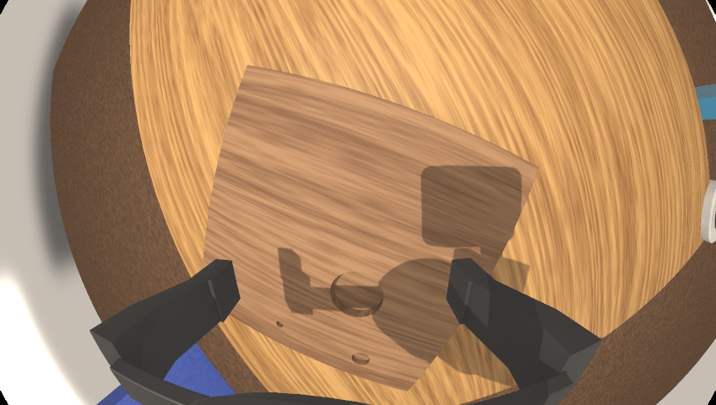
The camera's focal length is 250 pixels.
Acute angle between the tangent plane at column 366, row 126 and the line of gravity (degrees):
90
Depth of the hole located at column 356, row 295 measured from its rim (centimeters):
1
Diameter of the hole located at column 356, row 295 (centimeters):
4
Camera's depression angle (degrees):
76
